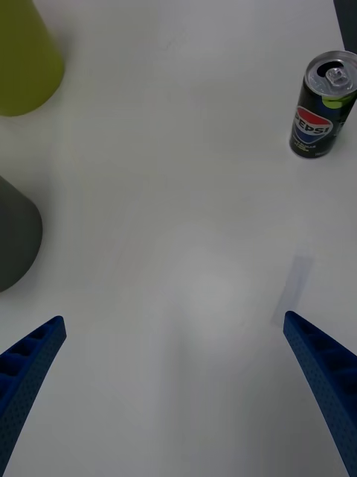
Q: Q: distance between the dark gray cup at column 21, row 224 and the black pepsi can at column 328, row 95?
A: Approximately 358 millimetres.
